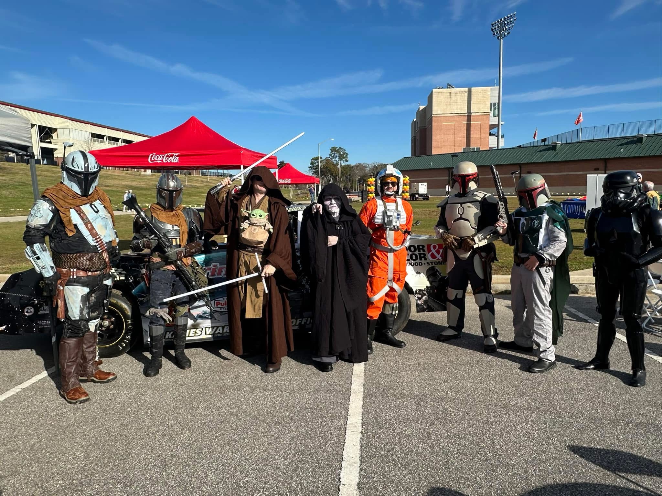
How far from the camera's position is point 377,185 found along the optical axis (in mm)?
4789

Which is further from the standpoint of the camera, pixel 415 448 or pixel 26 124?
pixel 26 124

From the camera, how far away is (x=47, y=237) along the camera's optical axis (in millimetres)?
7609

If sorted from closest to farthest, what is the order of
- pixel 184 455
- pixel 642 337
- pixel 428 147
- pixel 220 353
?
pixel 184 455 < pixel 642 337 < pixel 220 353 < pixel 428 147

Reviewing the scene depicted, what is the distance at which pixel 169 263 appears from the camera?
156 inches

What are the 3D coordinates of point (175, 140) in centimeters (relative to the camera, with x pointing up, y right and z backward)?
(205, -298, -780)

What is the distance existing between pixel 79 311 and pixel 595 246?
4.73 meters

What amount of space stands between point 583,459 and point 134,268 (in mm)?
4425

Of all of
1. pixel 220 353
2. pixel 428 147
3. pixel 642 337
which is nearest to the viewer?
pixel 642 337

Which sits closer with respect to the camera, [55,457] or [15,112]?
[55,457]

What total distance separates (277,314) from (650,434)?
3.09 metres

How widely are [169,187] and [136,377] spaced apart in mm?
1866

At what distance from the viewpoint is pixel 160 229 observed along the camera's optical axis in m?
3.95

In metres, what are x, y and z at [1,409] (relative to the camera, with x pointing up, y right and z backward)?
(-1.32, -2.69, -3.33)

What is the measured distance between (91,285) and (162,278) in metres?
0.61

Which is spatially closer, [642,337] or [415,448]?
[415,448]

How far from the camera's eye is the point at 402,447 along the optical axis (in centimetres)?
278

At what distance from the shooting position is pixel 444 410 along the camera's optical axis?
3254 mm

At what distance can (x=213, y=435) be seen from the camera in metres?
2.94

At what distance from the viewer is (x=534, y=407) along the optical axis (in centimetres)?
328

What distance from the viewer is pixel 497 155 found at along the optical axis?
49875mm

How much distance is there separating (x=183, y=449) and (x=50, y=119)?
230ft

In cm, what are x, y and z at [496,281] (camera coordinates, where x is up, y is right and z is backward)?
(-59, 292, -717)
